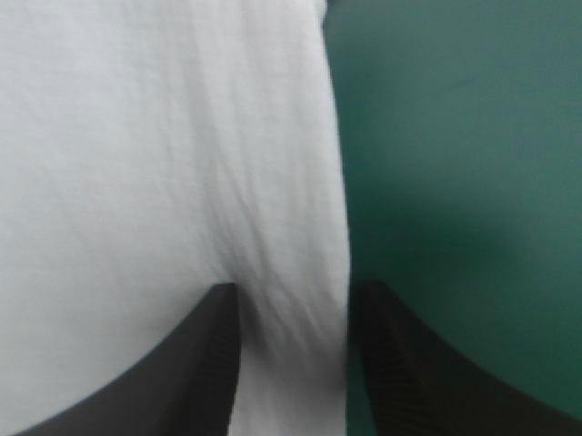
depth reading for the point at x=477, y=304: 11 cm
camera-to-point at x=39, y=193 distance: 11 cm
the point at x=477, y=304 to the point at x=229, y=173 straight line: 7 cm
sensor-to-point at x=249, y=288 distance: 11 cm
